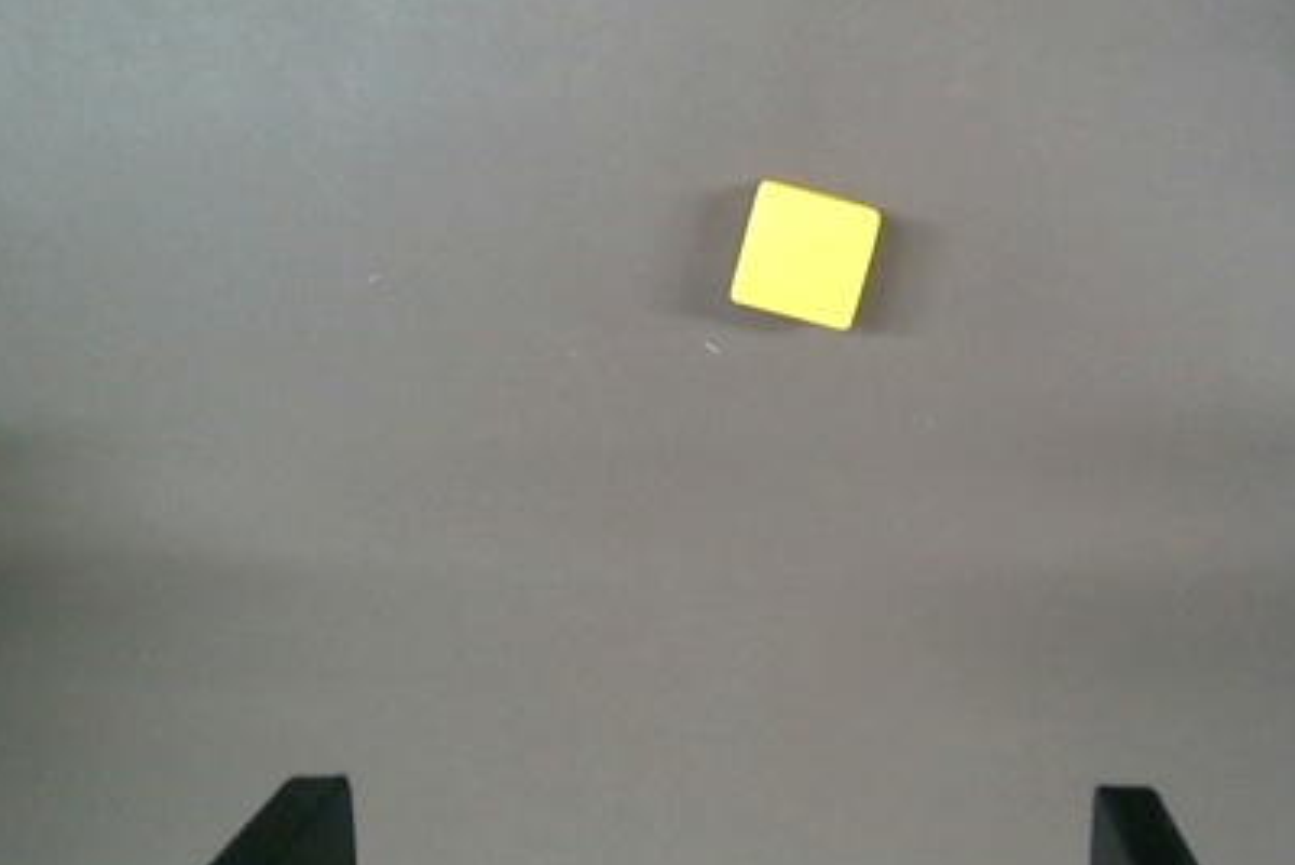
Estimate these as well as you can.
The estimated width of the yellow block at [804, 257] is 4.9cm.
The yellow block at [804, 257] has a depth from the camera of 49.7cm.
